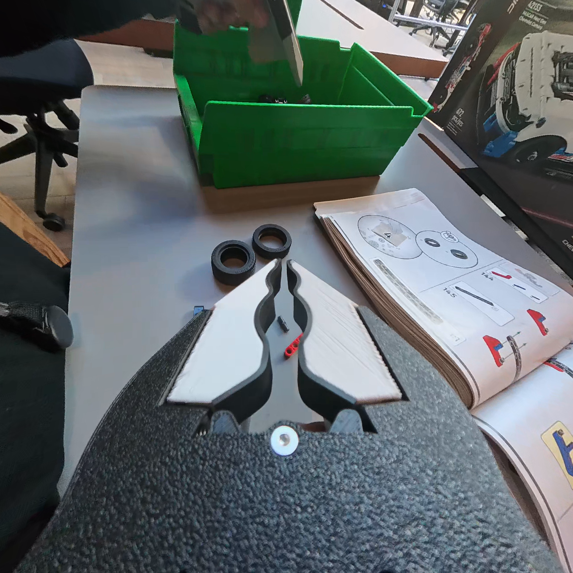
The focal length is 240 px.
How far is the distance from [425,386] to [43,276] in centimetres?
28.3

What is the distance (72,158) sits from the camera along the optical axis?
4.038ft

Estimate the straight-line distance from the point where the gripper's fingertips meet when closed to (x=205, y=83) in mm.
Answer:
382

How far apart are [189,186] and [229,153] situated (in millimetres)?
70

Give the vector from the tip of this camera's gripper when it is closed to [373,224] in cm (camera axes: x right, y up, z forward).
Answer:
(11.2, 6.5, 15.5)

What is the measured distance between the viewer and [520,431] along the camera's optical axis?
17.9 centimetres

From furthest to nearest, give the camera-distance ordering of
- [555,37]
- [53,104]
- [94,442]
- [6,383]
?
[53,104] → [555,37] → [6,383] → [94,442]

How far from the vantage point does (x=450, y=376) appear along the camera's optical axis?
0.19 m

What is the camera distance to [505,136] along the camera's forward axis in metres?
0.42

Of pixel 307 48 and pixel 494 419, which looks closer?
pixel 494 419

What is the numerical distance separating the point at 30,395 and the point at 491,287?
1.304 feet

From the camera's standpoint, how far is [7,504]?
0.13m

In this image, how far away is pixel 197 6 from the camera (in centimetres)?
26.5

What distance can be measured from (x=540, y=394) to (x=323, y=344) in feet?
0.79

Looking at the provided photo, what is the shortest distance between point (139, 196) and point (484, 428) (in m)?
0.40

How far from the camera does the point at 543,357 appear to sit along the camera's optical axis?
22.0cm

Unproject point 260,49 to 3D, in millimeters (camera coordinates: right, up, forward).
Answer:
(-32, 291, 296)

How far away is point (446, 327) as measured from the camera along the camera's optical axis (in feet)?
0.69

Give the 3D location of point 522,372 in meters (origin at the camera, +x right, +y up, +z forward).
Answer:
(0.202, -0.073, 0.206)

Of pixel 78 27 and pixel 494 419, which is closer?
pixel 494 419

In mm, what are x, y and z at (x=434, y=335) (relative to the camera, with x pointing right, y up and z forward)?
(124, -41, 201)

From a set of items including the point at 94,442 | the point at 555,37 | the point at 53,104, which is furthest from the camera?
the point at 53,104

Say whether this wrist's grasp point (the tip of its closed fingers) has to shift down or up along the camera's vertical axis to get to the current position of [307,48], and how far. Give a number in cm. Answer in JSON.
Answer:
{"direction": "up", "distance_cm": 35.5}

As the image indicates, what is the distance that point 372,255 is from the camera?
26.3 cm

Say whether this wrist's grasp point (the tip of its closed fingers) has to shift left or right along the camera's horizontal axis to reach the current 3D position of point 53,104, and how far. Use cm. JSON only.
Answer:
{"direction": "left", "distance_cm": 87.1}

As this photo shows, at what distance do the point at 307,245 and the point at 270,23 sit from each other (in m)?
0.25

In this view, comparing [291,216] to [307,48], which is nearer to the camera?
[291,216]
